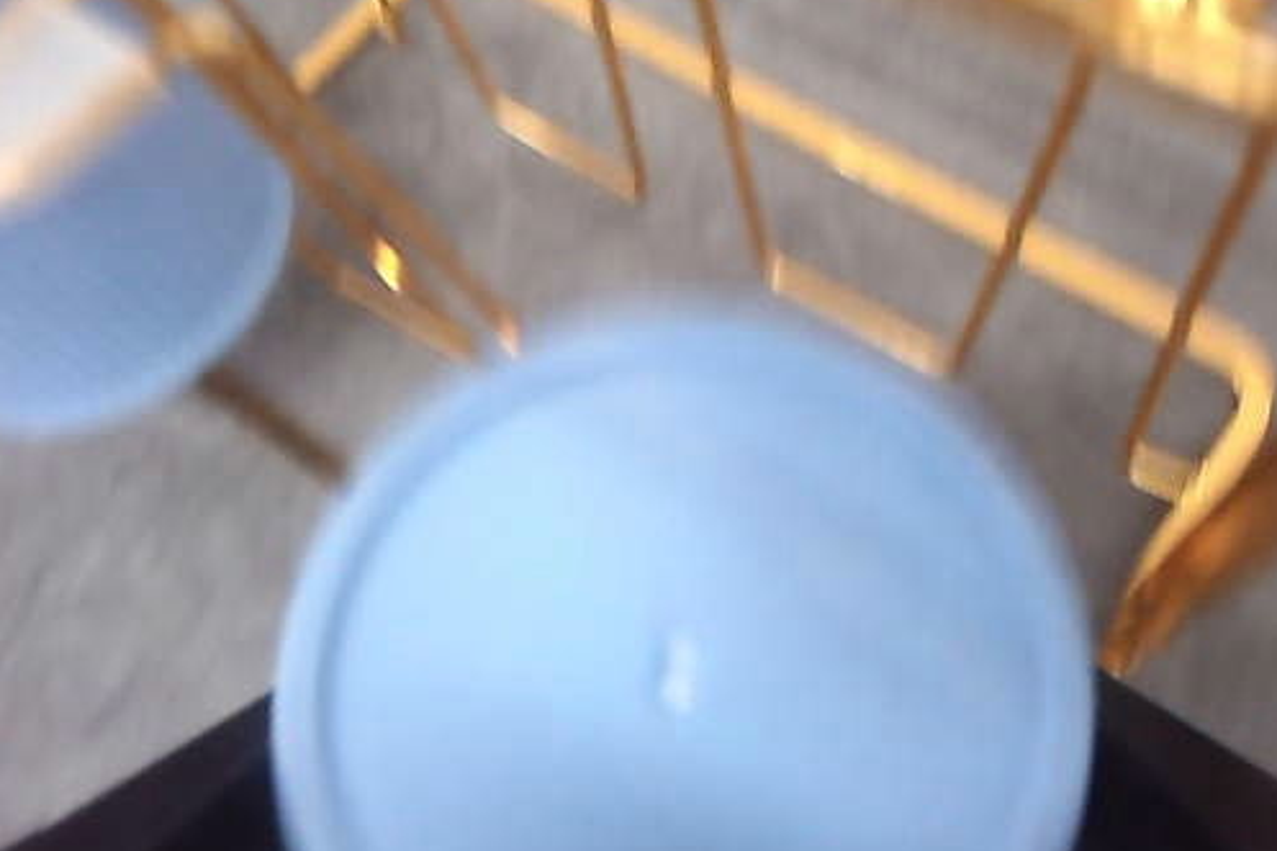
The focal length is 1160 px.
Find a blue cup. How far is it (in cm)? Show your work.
Position in the image: (684, 723)
Endpoints: (278, 669), (1088, 669)
Span in the image = 1088 - 278 = 810 px
Actual span ≈ 5.9 cm
Depth = focal length · actual span / span in the image = 1160 · 5.9 / 810 = 8.4 cm
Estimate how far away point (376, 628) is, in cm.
8.7
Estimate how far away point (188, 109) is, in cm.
20.3
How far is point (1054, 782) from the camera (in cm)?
8.0
